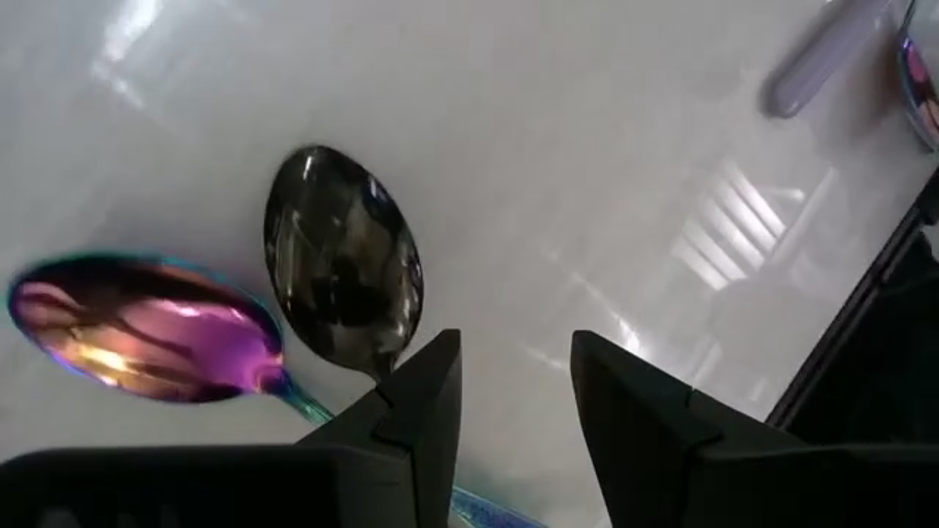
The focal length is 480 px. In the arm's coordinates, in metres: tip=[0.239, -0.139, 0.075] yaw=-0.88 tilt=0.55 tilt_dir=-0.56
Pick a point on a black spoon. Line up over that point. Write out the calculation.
Black spoon: at (345, 279)
Going straight down, the gripper lands at: (396, 288)
Gap right in the picture: about -0.019 m
Gap up in the picture: about 0.005 m
Picture right, in the arm's axes = (cos(yaw), sin(yaw)) = (cos(-0.88), sin(-0.88)) = (0.637, -0.771)
Picture up, in the arm's axes = (-sin(yaw), cos(yaw)) = (0.771, 0.637)
Move = gap right * picture right + gap up * picture up = -0.019 * (0.637, -0.771) + 0.005 * (0.771, 0.637) = (-0.008, 0.018) m
Target = tip + move = (0.239, -0.139) + (-0.008, 0.018) = (0.231, -0.121) m
Distance to move = sqrt((-0.008)^2 + 0.018^2) = 0.01970 m
Already lined up (within 0.02 m)? 0.01970 < 0.02, so yes
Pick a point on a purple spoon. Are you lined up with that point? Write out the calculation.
Purple spoon: at (147, 326)
Going straight down, the gripper lands at: (396, 288)
Gap right in the picture: about -0.078 m
Gap up in the picture: about -0.005 m
Picture right, in the arm's axes = (cos(yaw), sin(yaw)) = (cos(-0.88), sin(-0.88)) = (0.637, -0.771)
Picture up, in the arm's axes = (-sin(yaw), cos(yaw)) = (0.771, 0.637)
Move = gap right * picture right + gap up * picture up = -0.078 * (0.637, -0.771) + (-0.005) * (0.771, 0.637) = (-0.054, 0.057) m
Target = tip + move = (0.239, -0.139) + (-0.054, 0.057) = (0.185, -0.082) m
Distance to move = sqrt((-0.054)^2 + 0.057^2) = 0.079 m
Lined up (within 0.02 m)? 0.079 >= 0.02, so no
